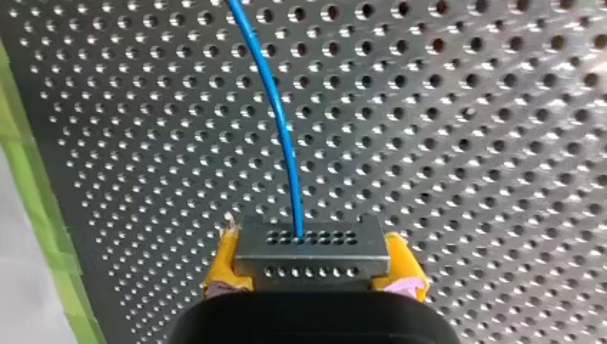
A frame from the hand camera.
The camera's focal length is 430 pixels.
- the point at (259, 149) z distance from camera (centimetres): 31.0
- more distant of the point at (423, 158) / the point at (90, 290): point at (90, 290)
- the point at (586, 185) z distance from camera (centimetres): 26.1
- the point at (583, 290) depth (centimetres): 29.6
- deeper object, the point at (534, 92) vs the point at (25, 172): point at (25, 172)
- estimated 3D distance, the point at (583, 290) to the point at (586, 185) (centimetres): 8.3
